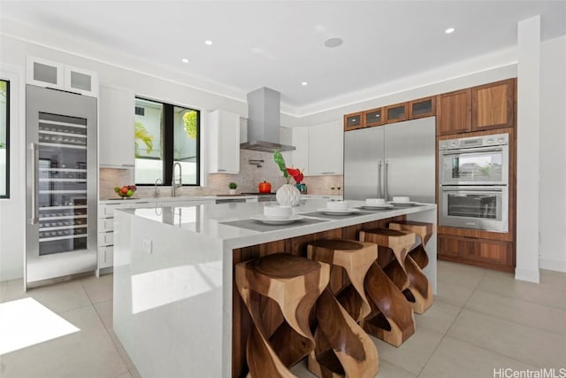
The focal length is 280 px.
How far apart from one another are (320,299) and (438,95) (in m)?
3.72

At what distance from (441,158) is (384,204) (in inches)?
90.5

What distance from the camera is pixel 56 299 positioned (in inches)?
101

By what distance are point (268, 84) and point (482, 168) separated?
357cm

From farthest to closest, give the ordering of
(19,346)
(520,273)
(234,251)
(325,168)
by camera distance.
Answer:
(325,168)
(520,273)
(19,346)
(234,251)

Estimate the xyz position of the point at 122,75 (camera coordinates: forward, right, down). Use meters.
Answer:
(3.88, -2.26, -1.59)

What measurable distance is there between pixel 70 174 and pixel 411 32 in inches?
170

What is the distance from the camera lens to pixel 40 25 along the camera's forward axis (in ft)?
10.3

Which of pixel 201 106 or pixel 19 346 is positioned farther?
pixel 201 106

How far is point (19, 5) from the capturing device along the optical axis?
2.83m

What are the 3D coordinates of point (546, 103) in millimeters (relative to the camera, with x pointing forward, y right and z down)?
(3475, 3327, -1081)

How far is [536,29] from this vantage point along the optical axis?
3.01 meters

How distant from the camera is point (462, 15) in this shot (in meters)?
2.99

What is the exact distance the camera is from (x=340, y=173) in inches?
221

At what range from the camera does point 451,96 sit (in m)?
3.83

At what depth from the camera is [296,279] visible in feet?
3.53

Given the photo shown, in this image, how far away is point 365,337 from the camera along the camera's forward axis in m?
1.48

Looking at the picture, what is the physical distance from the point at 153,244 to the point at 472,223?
12.7 feet

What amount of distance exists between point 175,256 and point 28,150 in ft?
9.24

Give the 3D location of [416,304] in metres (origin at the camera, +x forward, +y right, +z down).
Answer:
(2.26, 1.10, 0.94)

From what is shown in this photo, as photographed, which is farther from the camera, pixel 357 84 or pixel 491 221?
pixel 357 84

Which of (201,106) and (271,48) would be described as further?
(201,106)

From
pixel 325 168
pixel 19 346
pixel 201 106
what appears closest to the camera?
pixel 19 346
